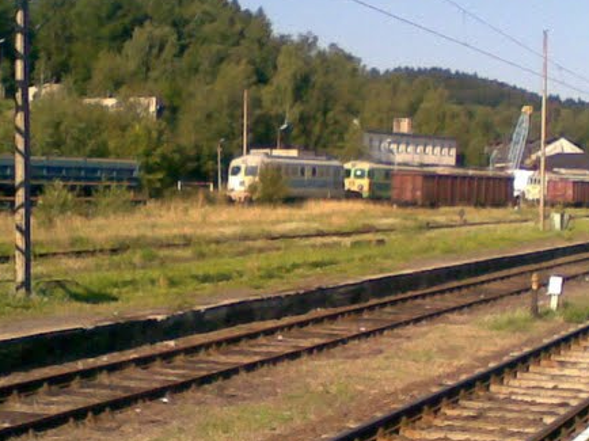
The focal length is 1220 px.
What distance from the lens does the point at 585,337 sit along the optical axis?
18992mm

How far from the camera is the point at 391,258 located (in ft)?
112

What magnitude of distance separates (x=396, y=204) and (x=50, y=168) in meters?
30.1

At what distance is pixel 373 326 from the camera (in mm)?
20469

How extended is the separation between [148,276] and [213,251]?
9.28 m

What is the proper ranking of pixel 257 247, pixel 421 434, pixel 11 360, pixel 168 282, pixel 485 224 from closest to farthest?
pixel 421 434 < pixel 11 360 < pixel 168 282 < pixel 257 247 < pixel 485 224

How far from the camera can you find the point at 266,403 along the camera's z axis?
1324 centimetres

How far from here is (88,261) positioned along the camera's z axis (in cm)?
2893

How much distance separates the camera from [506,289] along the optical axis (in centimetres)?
2828

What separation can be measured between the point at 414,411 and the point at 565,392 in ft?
8.76

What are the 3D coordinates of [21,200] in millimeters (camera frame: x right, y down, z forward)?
(-4167, -306, 18729)

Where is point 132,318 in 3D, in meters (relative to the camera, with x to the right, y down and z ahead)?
(-2.41, 1.46, 18.17)

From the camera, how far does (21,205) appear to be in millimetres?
18664

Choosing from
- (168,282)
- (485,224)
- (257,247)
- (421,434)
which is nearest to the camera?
(421,434)

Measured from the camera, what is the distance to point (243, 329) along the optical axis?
65.2 feet

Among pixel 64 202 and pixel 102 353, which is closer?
pixel 102 353

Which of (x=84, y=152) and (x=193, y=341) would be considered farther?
(x=84, y=152)

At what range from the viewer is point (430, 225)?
5719cm

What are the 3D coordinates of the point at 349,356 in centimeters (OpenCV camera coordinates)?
(78, 193, 1726)

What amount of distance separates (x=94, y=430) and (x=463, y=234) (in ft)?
127

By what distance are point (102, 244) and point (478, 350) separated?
1879cm

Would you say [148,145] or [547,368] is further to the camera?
[148,145]

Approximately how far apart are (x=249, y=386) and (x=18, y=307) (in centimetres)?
615
